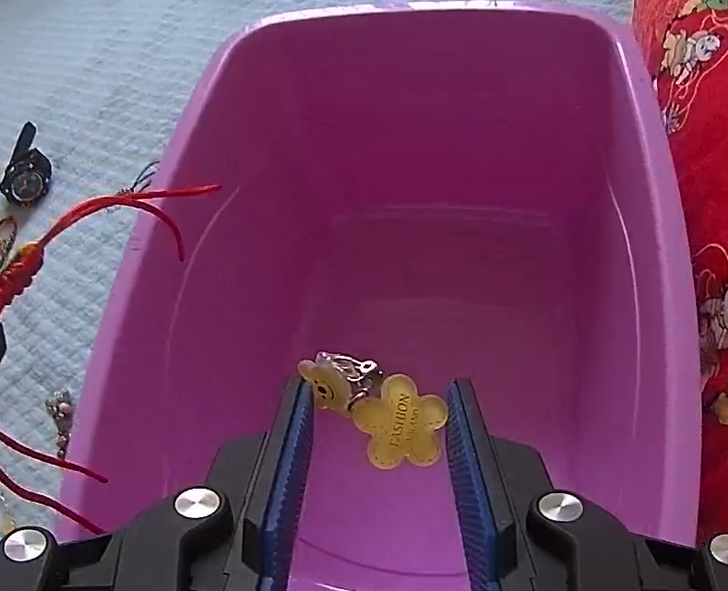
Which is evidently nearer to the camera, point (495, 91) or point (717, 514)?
point (717, 514)

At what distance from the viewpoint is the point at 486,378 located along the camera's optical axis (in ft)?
1.28

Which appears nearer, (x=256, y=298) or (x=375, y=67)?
(x=375, y=67)

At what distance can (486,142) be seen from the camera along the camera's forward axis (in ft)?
1.25

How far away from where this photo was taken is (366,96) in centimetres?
36.4

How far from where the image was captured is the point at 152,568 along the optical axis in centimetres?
6.6

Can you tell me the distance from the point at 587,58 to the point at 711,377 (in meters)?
0.19

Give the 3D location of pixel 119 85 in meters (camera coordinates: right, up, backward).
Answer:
(-0.307, 0.259, -0.627)

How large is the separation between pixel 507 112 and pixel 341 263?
0.585 ft

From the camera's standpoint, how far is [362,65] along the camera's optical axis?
1.120 feet

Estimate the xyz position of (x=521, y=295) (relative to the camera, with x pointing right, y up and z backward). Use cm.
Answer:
(11.7, -0.1, -41.2)

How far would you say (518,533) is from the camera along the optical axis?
7.8 centimetres

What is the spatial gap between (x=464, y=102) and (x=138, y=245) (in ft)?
0.73

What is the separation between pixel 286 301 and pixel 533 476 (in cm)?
34.1

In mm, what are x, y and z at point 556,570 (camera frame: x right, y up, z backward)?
(27, -40, -71)

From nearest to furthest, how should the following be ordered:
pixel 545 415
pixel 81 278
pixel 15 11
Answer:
1. pixel 545 415
2. pixel 81 278
3. pixel 15 11

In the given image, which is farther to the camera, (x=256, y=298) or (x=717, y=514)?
(x=256, y=298)

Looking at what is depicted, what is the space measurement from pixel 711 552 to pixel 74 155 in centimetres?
68.7

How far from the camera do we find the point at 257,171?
0.37m

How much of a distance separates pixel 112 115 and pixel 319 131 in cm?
35.4

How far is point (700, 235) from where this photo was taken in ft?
0.83

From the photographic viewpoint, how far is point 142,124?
0.58 m

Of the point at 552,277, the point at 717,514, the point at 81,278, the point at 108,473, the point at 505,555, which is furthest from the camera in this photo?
the point at 81,278
